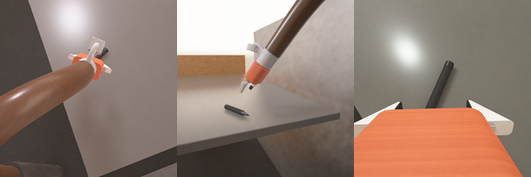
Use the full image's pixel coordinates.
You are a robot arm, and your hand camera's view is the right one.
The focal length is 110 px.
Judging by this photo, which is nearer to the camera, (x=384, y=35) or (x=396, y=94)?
(x=396, y=94)

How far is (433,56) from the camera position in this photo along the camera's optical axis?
26.3 cm

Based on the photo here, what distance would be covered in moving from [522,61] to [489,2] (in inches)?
7.14

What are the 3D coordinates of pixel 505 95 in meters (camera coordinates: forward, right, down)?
(0.224, 0.124, 0.015)

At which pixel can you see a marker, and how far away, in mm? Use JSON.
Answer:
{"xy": [440, 85], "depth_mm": 222}

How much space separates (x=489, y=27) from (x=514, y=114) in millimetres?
206

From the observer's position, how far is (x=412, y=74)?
10.06 inches

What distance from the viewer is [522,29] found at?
10.32 inches

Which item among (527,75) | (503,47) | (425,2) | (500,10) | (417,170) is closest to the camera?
(417,170)

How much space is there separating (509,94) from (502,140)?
88 mm

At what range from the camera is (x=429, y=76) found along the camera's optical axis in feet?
0.821

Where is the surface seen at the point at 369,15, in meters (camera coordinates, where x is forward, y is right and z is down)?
(0.319, -0.205, -0.205)

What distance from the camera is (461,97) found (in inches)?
9.08

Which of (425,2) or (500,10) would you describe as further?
(425,2)

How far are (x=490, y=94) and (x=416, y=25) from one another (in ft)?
0.819

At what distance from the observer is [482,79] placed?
23.8 cm

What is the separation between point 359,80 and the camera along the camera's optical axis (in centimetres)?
26.3

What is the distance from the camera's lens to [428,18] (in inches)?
11.68
